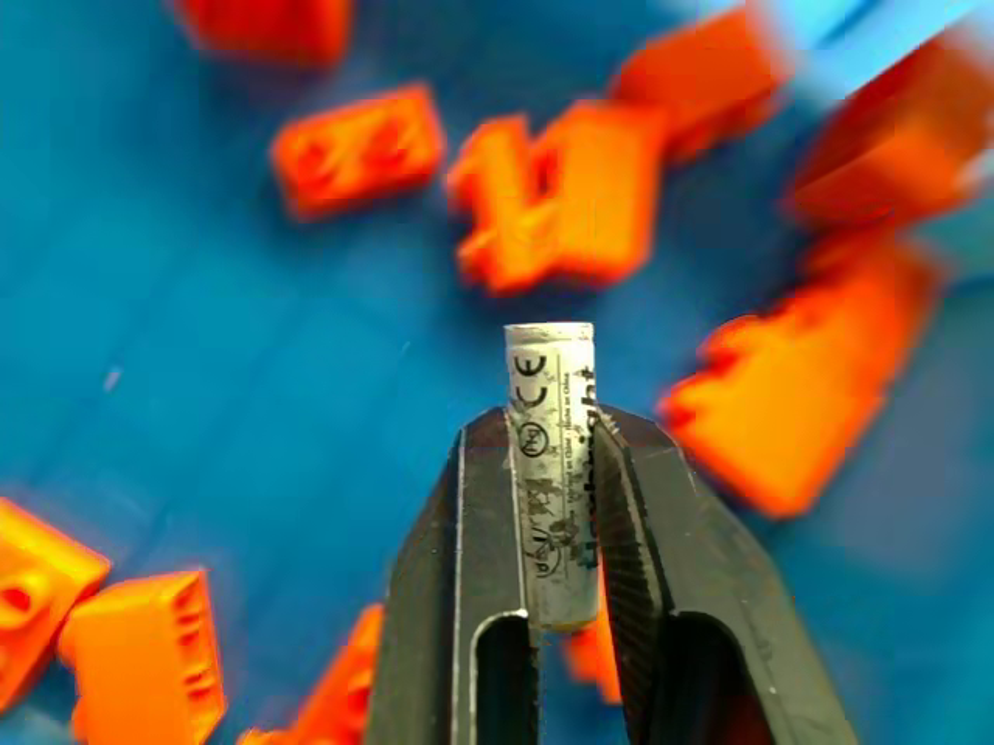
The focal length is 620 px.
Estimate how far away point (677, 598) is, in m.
0.06
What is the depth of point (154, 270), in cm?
13.7
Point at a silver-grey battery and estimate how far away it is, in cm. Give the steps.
Pixel: (550, 467)
Endpoints: (550, 323), (556, 628)
Apparent size = √((556 - 550)² + (628 - 323)²) = 305 px
Physical size ≈ 4.7 cm
Depth = focal length · physical size / apparent size = 620 · 4.7 / 305 = 9.6 cm
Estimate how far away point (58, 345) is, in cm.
13.4
